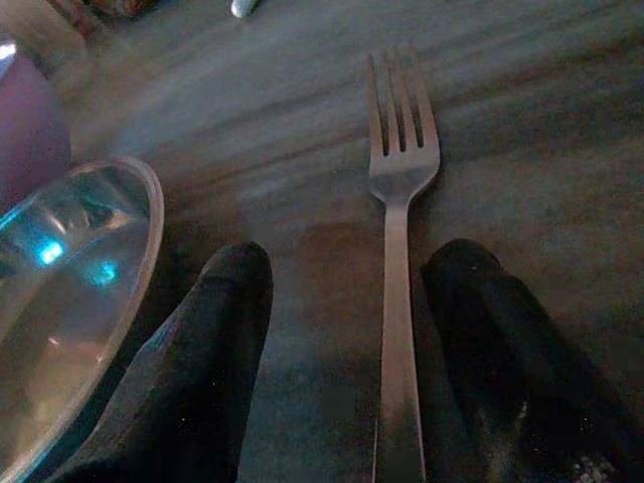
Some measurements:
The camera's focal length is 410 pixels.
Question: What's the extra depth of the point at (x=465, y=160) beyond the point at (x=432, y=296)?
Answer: My estimate is 3.5 cm.

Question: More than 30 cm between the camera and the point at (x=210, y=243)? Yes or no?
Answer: no

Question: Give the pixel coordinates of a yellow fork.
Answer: This image doesn't seem to have a yellow fork in it.

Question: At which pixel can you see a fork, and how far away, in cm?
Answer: (x=399, y=253), 11.6 cm

